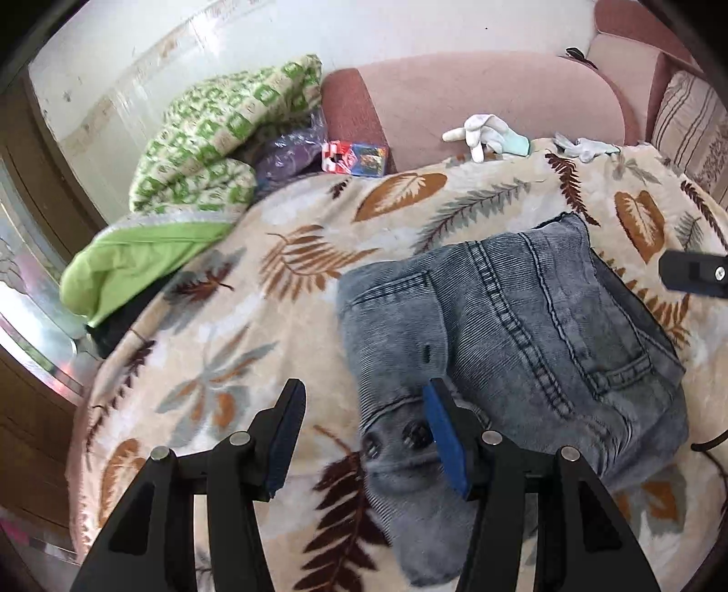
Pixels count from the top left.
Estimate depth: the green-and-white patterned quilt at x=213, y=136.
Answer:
Roughly 350 millimeters
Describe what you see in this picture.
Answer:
A piece of grey-blue denim clothing lies on a patterned cover over a sofa or bed, with black gripper fingers in front of it, a bunched green-and-white cloth to the left and a white glove near the pink backrest.
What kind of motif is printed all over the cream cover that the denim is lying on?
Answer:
Leaves
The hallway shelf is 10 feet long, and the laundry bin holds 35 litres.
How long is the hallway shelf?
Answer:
10 feet
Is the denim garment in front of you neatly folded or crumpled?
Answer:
Loosely crumpled
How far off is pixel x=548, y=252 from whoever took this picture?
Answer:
Roughly 163 millimeters
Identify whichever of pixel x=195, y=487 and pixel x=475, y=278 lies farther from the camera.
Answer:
Pixel x=475, y=278
